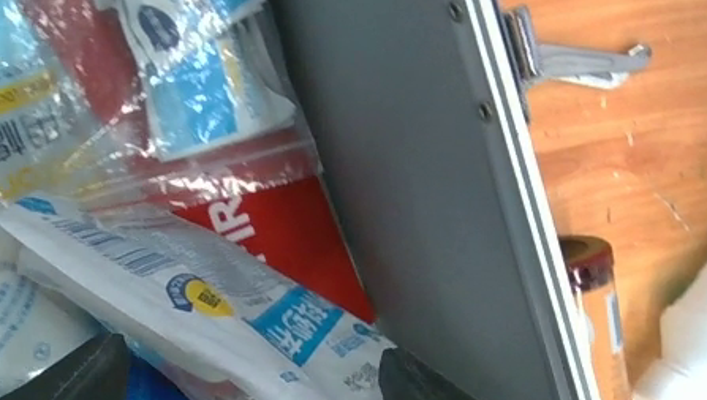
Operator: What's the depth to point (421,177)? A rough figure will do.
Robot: Somewhere near 18 centimetres.
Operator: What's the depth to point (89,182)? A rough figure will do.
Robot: Somewhere near 19 centimetres.
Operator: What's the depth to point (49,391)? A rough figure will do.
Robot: Somewhere near 10 centimetres.
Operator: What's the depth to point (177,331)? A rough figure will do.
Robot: Somewhere near 16 centimetres.
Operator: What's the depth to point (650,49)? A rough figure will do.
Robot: Somewhere near 31 centimetres.
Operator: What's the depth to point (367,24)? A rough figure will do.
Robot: Somewhere near 18 centimetres.
